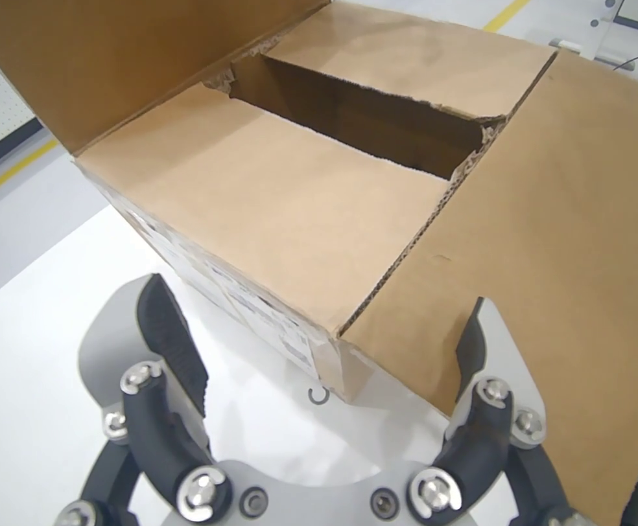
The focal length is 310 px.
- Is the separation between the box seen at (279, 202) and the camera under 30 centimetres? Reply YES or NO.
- YES
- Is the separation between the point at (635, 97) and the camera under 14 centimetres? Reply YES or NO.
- NO
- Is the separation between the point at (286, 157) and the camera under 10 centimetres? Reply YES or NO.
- NO
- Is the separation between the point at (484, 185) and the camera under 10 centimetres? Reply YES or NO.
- NO
